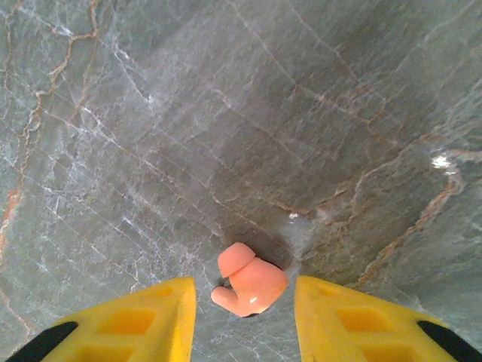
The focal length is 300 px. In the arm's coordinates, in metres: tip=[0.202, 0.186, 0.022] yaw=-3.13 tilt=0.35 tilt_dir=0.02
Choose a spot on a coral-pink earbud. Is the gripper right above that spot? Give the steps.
Coral-pink earbud: pixel (251, 283)
Where the gripper would land: (245, 289)
Offset right in the picture: about 0.002 m
Offset up in the picture: about 0.003 m
Picture right, in the arm's axes = (cos(yaw), sin(yaw)) = (cos(-3.13), sin(-3.13)) = (-1.000, -0.012)
Picture up, in the arm's axes = (-sin(yaw), cos(yaw)) = (0.012, -1.000)
Move = offset right * picture right + offset up * picture up = 0.002 * (-1.000, -0.012) + 0.003 * (0.012, -1.000) = (-0.002, -0.003) m
Target = tip + move = (0.202, 0.186) + (-0.002, -0.003) = (0.200, 0.183) m
Distance to move = sqrt((-0.002)^2 + (-0.003)^2) = 0.004 m
Lined up (within 0.02 m)? 0.004 < 0.02, so yes
